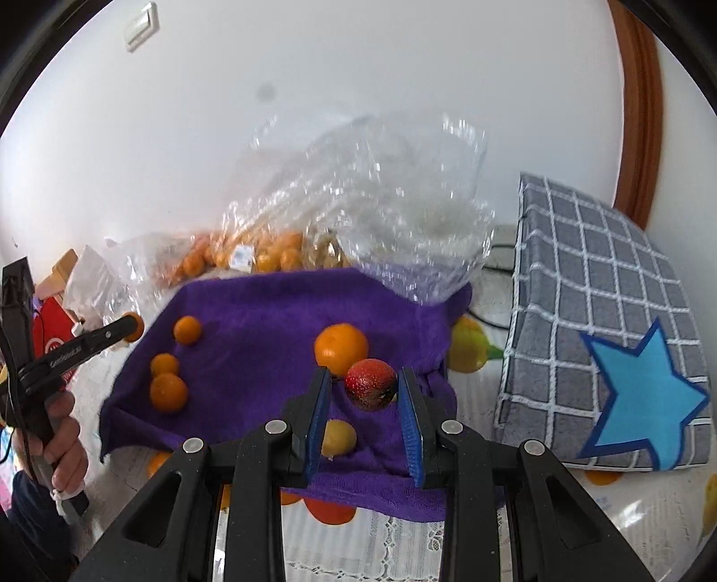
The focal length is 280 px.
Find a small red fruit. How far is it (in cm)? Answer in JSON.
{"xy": [372, 383], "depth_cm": 10.9}
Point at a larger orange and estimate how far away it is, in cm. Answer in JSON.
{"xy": [339, 346], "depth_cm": 20.4}
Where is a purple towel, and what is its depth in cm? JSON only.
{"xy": [252, 358], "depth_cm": 25.0}
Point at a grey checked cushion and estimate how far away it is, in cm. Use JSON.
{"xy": [588, 271], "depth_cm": 20.7}
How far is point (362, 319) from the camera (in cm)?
26.6
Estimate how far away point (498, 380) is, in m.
0.20
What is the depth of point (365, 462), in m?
0.16
